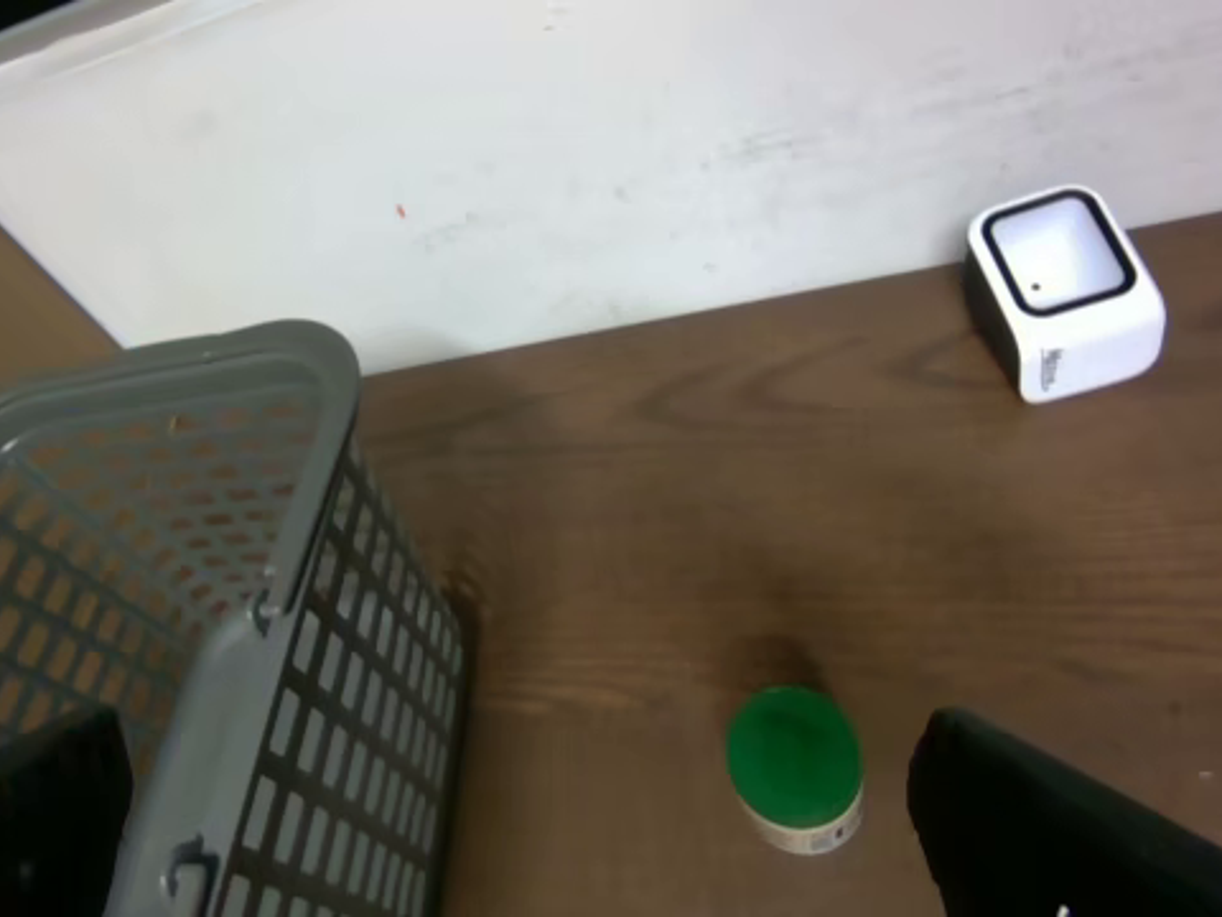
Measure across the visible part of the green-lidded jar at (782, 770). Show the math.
Physical span ≈ 6.4 cm
Endpoints: (729, 770), (861, 770)
Apparent span = 861 − 729 = 132 px
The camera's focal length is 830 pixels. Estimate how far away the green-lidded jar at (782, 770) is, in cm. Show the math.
Distance = focal length × physical span / apparent span = 830 × 6.4 / 132 = 40.2 cm
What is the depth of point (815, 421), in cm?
61.6
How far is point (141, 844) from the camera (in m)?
0.579
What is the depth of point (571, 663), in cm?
57.1
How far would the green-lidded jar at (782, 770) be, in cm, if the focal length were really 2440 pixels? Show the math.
Distance = focal length × physical span / apparent span = 2440 × 6.4 / 132 = 118.3 cm
